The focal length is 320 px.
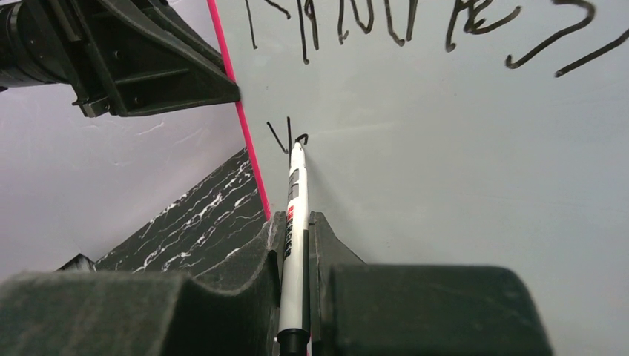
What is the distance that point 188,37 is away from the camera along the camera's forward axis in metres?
0.21

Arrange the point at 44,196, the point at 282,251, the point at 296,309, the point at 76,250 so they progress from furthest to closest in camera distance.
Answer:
the point at 76,250 → the point at 44,196 → the point at 282,251 → the point at 296,309

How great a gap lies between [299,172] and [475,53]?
98 millimetres

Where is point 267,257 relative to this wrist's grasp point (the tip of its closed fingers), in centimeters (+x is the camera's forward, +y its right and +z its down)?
(-6.0, -0.5, 0.4)

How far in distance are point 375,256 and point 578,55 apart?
152mm

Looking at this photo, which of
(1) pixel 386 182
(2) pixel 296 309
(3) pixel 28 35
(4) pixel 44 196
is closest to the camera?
(2) pixel 296 309

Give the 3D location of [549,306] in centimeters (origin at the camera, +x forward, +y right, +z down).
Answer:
(17.1, 12.6, 6.8)

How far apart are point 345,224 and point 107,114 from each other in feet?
1.93

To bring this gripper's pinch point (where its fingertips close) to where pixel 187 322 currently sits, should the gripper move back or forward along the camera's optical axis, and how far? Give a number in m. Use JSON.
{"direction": "back", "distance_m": 0.111}

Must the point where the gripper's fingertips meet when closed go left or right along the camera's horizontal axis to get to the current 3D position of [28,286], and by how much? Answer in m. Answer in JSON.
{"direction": "left", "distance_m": 0.022}

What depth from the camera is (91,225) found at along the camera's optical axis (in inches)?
25.83

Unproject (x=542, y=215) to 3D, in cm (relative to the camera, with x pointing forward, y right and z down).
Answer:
(15.2, 10.9, 1.6)

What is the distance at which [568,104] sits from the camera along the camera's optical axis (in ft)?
0.42

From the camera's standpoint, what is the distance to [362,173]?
0.636 ft

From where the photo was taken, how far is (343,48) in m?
0.16

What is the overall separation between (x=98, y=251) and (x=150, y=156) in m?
0.23

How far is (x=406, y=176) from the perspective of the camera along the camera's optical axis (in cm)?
17.9

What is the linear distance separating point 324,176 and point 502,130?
0.10 metres

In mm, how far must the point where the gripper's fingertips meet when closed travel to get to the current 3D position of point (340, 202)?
69

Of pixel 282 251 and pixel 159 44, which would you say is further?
pixel 159 44

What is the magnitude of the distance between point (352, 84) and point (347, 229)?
3.89 inches

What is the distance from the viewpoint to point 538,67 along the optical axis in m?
0.13

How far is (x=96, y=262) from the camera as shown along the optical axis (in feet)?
2.12

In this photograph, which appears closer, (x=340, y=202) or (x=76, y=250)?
(x=340, y=202)

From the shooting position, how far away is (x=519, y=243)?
0.16 metres

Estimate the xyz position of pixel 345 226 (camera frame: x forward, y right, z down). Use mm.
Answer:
(221, 21, 31)
